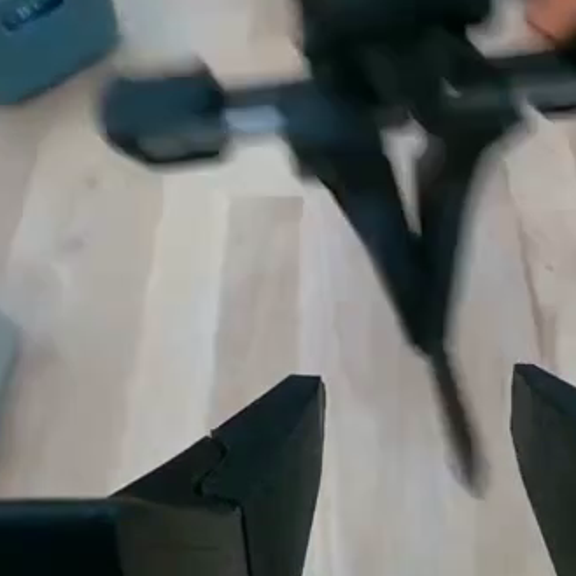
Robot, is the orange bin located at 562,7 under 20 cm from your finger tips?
No

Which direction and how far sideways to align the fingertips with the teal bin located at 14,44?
To line the gripper up with the teal bin located at 14,44, it needs to move 25.0 cm left.

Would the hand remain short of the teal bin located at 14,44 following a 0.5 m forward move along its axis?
No

